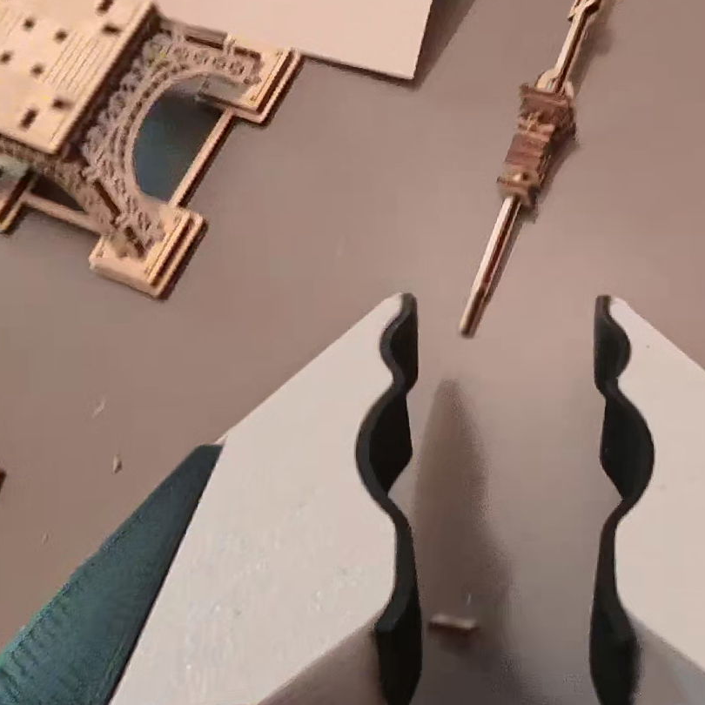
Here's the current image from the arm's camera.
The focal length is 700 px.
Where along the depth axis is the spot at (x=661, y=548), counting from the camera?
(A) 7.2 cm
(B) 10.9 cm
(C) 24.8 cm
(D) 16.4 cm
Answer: (A)
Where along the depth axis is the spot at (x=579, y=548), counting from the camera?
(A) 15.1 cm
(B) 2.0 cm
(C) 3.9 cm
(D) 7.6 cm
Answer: (A)
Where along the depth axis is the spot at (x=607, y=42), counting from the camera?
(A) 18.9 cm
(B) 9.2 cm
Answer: (A)
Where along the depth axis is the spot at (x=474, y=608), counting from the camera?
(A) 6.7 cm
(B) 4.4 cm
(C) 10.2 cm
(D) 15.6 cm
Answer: (D)
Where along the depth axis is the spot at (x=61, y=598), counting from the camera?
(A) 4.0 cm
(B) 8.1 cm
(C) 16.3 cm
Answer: (B)
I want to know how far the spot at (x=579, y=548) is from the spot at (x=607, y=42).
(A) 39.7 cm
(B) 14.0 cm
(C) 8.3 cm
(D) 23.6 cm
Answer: (B)
